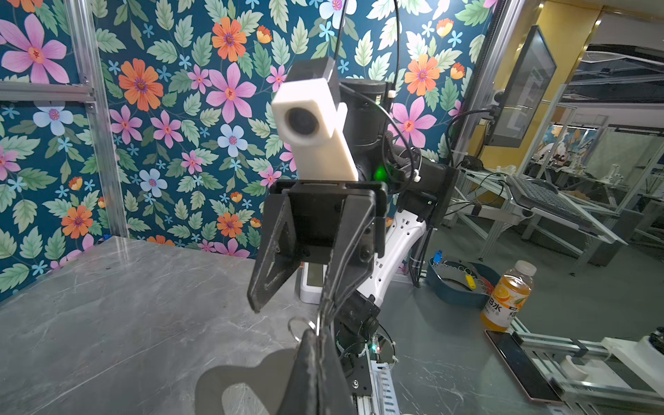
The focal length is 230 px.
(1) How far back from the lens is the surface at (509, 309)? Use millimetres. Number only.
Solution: 613
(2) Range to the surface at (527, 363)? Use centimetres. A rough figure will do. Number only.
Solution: 57
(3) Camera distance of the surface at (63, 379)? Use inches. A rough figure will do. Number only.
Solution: 16
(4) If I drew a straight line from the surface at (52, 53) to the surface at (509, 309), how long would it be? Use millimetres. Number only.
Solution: 1272
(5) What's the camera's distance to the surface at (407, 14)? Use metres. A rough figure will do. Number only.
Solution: 0.56
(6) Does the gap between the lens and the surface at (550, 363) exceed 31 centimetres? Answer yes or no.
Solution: Yes.
